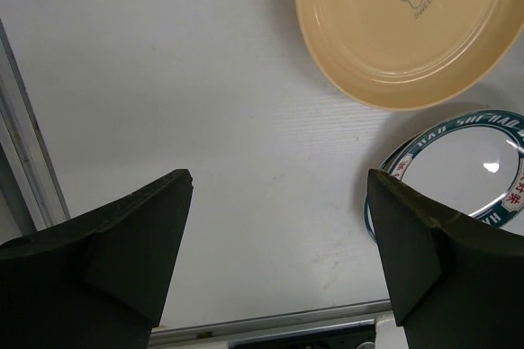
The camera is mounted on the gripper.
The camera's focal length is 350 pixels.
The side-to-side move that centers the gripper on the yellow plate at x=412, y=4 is 107 millimetres to the right.
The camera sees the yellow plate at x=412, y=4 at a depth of 287 millimetres.
